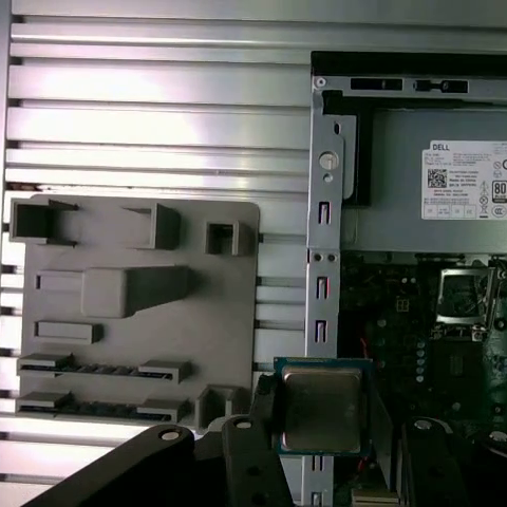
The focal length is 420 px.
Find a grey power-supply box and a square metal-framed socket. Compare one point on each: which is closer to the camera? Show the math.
Grey power-supply box: at (469, 180), depth ≈ 22.5 cm
Square metal-framed socket: at (467, 296), depth ≈ 36.4 cm
Compare the depths: 22.5 < 36.4
Answer: grey power-supply box
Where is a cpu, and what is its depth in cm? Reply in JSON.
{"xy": [320, 407], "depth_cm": 15.8}
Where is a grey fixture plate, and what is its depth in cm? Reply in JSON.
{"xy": [130, 307], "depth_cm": 25.3}
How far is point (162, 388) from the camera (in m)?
0.383
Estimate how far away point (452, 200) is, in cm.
22.5
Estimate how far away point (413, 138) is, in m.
0.225
